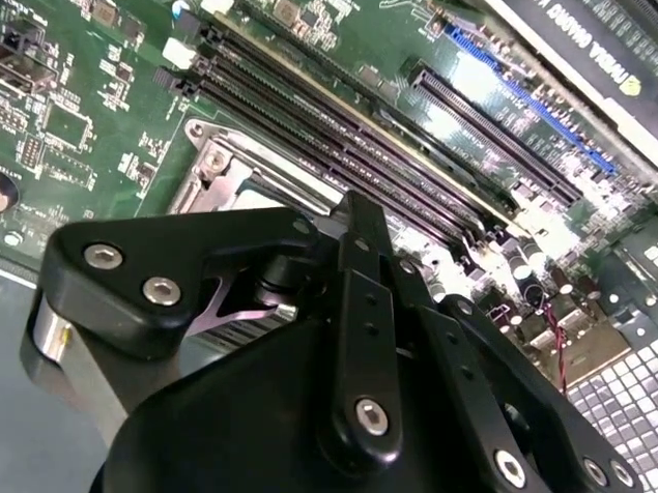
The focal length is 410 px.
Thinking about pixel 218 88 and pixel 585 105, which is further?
pixel 218 88

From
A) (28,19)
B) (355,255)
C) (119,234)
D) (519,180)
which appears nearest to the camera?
(119,234)

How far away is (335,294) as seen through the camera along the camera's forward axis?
0.096 metres

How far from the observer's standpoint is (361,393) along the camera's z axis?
0.068 meters

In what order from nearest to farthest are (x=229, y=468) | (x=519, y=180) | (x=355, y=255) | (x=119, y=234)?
(x=229, y=468)
(x=119, y=234)
(x=355, y=255)
(x=519, y=180)

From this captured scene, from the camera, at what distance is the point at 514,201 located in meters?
0.176

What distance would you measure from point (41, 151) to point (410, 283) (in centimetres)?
16.4

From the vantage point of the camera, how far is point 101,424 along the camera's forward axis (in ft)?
0.233

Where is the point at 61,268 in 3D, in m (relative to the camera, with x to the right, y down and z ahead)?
(-0.046, 0.004, 0.069)

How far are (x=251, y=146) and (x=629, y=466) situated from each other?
15.3cm

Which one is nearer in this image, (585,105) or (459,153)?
(585,105)

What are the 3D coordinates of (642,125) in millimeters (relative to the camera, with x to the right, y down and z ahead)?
(72, -28, 93)

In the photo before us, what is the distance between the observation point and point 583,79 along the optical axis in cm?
8.7

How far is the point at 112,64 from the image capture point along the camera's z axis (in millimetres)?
152

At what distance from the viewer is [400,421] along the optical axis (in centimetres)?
6.7

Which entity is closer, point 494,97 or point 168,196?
point 494,97

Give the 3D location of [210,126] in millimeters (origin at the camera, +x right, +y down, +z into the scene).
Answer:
(-47, -48, 164)

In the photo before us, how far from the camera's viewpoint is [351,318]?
84 mm

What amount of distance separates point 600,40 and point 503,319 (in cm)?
15.8

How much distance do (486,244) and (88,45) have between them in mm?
177

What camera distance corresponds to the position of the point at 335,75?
0.479ft

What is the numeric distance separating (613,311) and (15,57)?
0.903 ft

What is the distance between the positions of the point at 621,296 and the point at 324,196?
0.154 meters
